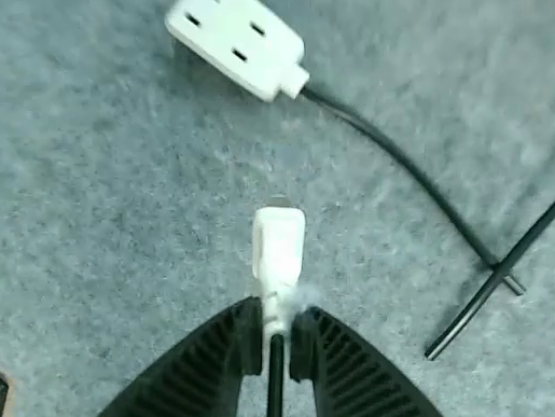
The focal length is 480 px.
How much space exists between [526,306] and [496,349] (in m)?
0.023

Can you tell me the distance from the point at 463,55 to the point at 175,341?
0.174 meters

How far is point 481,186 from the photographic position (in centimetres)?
20.3

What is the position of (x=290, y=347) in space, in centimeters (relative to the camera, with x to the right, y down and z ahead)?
(0.3, 3.5, 12.2)

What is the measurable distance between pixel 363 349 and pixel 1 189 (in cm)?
17.8

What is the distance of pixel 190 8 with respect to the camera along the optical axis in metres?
0.187

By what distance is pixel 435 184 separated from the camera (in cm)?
20.4

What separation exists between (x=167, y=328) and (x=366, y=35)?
0.495 ft

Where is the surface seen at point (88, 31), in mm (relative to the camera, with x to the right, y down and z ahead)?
(-77, -73, 210)

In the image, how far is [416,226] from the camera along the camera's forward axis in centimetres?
20.5

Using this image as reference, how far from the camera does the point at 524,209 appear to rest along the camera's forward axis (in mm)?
202

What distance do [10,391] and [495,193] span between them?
226mm

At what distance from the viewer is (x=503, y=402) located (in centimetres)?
20.6

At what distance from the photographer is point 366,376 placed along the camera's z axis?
9.6cm

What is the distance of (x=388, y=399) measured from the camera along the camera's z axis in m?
0.089

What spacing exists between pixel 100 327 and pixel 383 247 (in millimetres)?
126

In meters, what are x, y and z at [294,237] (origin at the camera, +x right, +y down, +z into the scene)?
(0.005, 0.008, 0.130)

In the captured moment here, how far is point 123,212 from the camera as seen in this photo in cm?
21.2
